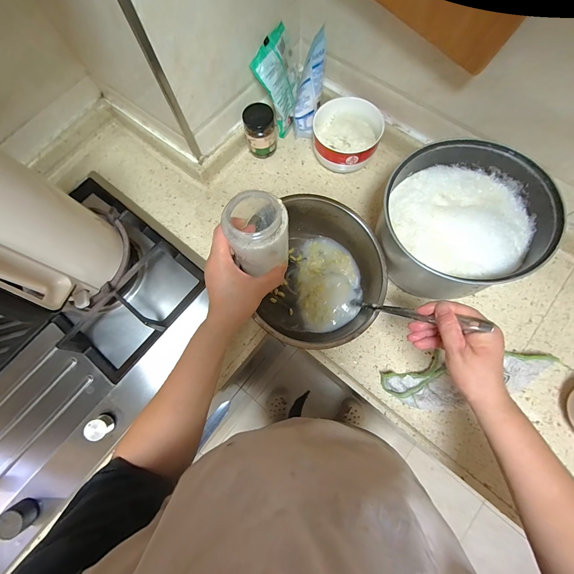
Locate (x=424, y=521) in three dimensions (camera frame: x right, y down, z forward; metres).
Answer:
(0.116, 0.197, 0.242)

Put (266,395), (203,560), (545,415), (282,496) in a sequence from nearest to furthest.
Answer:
(203,560), (282,496), (545,415), (266,395)

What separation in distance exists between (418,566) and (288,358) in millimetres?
1087

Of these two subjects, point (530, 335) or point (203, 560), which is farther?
point (530, 335)

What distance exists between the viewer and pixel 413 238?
441 millimetres

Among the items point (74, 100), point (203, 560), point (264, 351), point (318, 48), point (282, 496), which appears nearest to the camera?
point (203, 560)

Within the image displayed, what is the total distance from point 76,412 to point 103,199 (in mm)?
415

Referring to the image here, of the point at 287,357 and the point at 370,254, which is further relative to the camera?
the point at 287,357

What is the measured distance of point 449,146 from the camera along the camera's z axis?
435 millimetres

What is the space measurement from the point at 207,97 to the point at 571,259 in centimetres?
70.6

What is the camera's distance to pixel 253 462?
277 millimetres

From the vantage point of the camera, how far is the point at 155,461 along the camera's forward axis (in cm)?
30.2

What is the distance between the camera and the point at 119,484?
10.77 inches

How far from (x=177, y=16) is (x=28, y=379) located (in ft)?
2.02

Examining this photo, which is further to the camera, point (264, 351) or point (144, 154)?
point (264, 351)

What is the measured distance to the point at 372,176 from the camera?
0.59 m

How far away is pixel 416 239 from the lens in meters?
0.44

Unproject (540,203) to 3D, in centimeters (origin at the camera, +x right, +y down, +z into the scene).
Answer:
(36.9, -12.1, 42.1)

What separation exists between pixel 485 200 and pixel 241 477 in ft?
1.67

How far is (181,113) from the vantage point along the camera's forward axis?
0.48m

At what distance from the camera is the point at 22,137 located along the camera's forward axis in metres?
0.57

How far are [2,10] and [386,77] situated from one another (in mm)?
644

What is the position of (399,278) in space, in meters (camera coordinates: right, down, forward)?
(0.192, -0.015, 0.495)
